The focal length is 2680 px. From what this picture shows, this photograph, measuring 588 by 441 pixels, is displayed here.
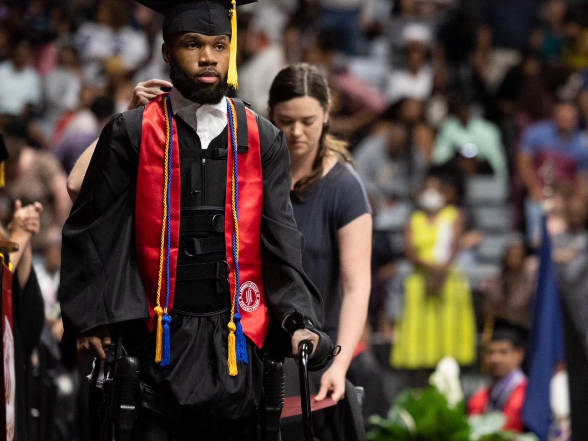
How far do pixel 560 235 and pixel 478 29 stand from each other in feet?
22.6

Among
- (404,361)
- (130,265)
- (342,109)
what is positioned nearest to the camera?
(130,265)

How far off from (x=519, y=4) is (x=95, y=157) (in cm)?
2318

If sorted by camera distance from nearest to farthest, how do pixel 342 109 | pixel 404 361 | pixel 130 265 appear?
pixel 130 265, pixel 404 361, pixel 342 109

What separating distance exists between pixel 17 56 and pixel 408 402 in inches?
554

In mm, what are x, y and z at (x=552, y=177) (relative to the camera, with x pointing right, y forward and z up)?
(2536, 26252, 420)

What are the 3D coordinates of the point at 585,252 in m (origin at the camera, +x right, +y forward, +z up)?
(2.71, 24.79, -0.30)

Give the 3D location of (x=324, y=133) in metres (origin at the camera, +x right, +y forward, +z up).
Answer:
(0.13, 11.08, 0.36)

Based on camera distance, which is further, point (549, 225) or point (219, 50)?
point (549, 225)

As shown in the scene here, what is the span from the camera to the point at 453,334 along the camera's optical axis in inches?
953

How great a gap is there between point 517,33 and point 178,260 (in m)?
23.3

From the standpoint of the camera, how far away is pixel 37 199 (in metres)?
23.1

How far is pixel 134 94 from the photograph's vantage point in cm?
905

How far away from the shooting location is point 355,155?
92.5 ft

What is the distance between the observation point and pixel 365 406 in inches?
649

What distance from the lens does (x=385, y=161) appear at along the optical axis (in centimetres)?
2757

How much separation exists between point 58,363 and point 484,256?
11.6 metres

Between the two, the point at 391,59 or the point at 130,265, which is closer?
the point at 130,265

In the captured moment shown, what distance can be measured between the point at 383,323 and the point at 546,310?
6.29m

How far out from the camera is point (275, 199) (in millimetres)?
8728

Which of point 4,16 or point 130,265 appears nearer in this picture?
point 130,265

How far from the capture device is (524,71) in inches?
1160

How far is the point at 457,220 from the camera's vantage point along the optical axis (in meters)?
25.2
